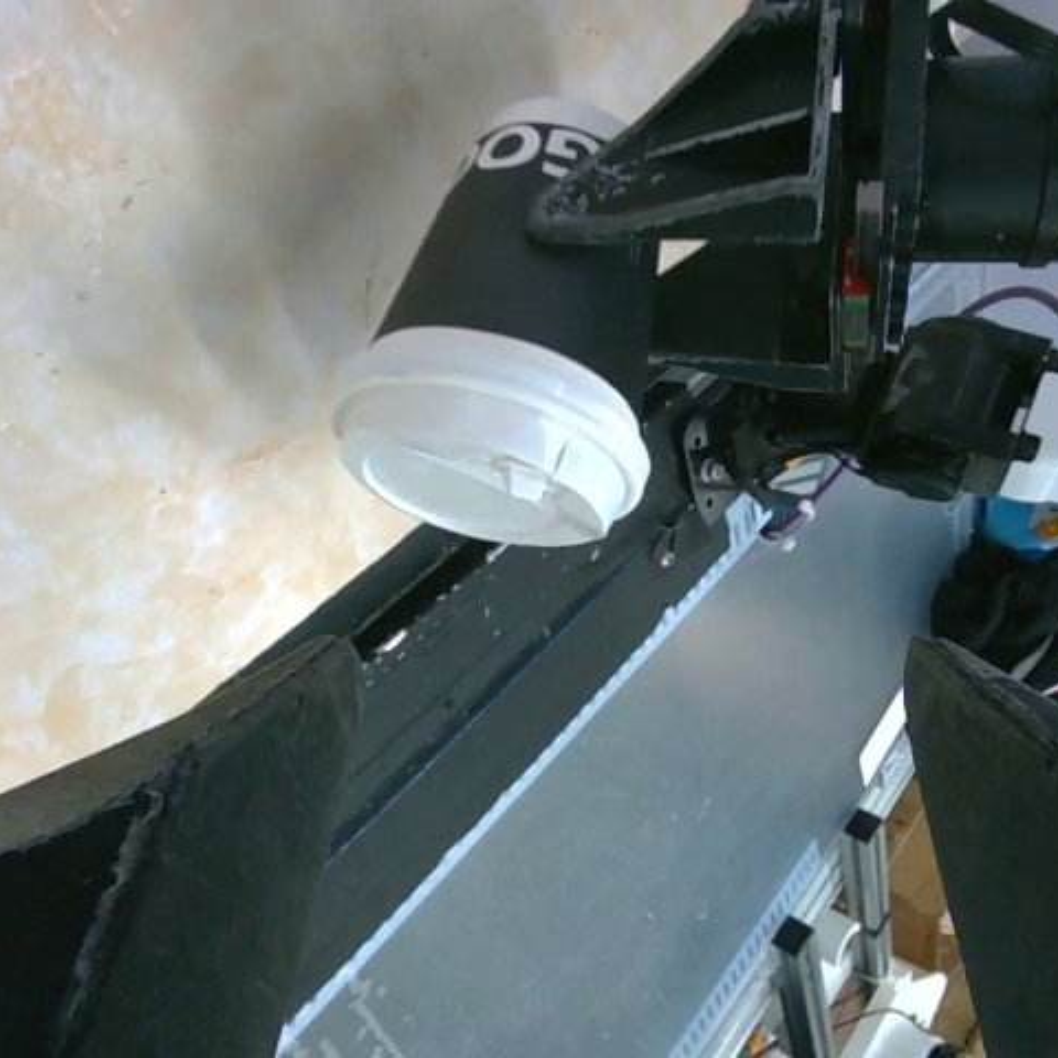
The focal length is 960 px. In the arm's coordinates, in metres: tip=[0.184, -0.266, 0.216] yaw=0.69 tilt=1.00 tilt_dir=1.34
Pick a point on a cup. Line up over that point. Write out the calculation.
Cup: pixel (508, 364)
Spot straight below the gripper: (74, 445)
Offset right in the picture ≈ 0.060 m
Offset up in the picture ≈ 0.027 m
Picture right, in the arm's axes = (cos(yaw), sin(yaw)) = (cos(0.69), sin(0.69)) = (0.771, 0.637)
Picture up, in the arm's axes = (-sin(yaw), cos(yaw)) = (-0.637, 0.771)
Move = offset right × picture right + offset up × picture up = 0.060 × (0.771, 0.637) + 0.027 × (-0.637, 0.771) = (0.029, 0.059) m
Target = tip + move = (0.184, -0.266) + (0.029, 0.059) = (0.213, -0.207) m
Distance to move = √(0.029² + 0.059²) = 0.066 m
Lined up already (within 0.02 m)? 0.066 ≥ 0.02, so no
